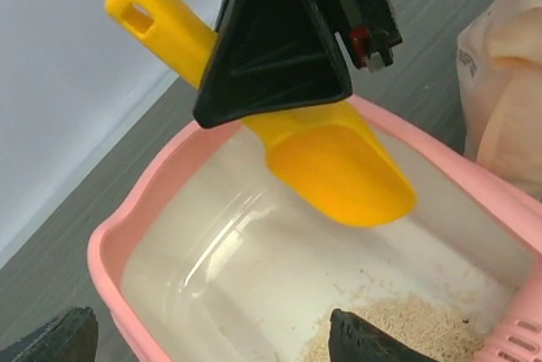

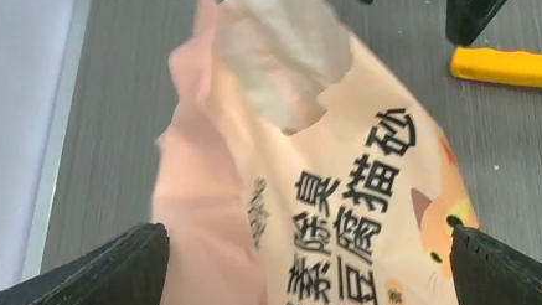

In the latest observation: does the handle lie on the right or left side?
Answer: right
